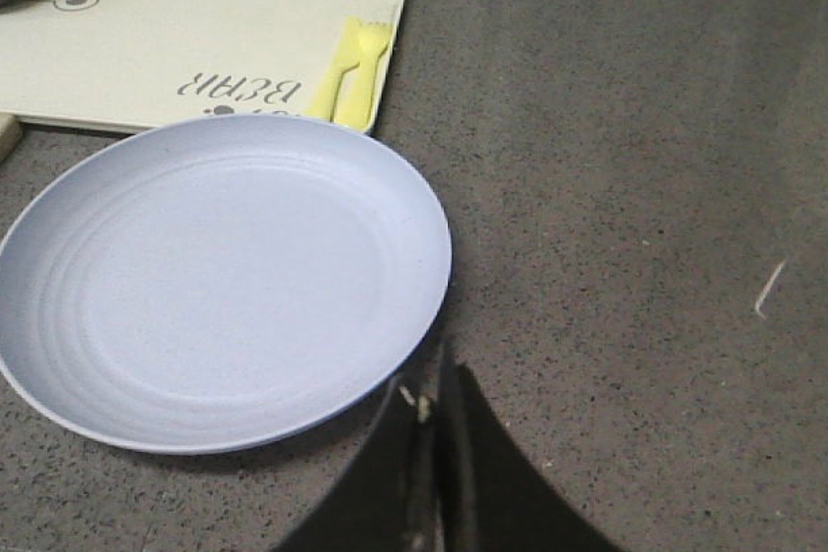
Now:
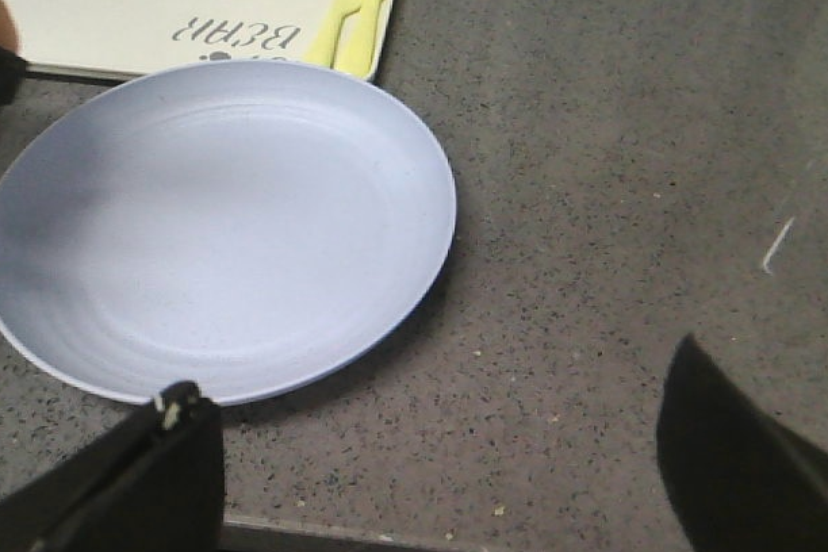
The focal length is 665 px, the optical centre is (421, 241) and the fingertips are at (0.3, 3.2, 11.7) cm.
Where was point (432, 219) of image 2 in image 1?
[428, 267]
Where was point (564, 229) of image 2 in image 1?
[557, 275]
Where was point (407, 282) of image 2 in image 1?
[404, 328]
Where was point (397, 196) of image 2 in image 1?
[394, 245]
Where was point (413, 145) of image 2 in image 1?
[409, 195]
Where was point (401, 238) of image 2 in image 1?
[397, 285]
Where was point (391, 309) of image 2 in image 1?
[388, 354]
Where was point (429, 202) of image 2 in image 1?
[425, 250]
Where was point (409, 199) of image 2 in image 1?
[405, 247]
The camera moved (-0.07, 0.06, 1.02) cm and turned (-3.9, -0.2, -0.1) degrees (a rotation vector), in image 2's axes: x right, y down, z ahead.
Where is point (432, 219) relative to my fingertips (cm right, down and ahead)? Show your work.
In image 1: (428, 267)
Lens distortion: small
With the camera's turn undone = (428, 267) rotated by (3.9, 0.2, 0.1) degrees = (430, 222)
Parallax in y = 222 - 219 = 3 px, too small to triangulate
Depth by eye ≈ 33.8 cm
Right of the camera = (x - centre x) · depth / focal length = (432 - 421) · 33.8 / 665 = 0.6 cm
Down from the camera = (y - centre y) · depth / focal length = (219 - 241) · 33.8 / 665 = -1.1 cm
Offset = (right, down, depth) - fingertips = (0.6, -1.1, 33.8) - (0.3, 3.2, 11.7) = (0.3, -4.3, 22.1) cm
Between the fingers? no
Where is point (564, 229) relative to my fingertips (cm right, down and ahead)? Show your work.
In image 1: (557, 275)
Lens distortion: small
With the camera's turn undone = (557, 275) rotated by (3.9, 0.2, 0.1) degrees = (559, 230)
Parallax in x = 559 - 564 = -5 px, too small to triangulate
Depth by eye ≈ 36.5 cm
Right of the camera = (x - centre x) · depth / focal length = (564 - 421) · 36.5 / 665 = 7.8 cm
Down from the camera = (y - centre y) · depth / focal length = (229 - 241) · 36.5 / 665 = -0.7 cm
Offset = (right, down, depth) - fingertips = (7.8, -0.7, 36.5) - (0.3, 3.2, 11.7) = (7.5, -3.9, 24.8) cm
Between the fingers? no
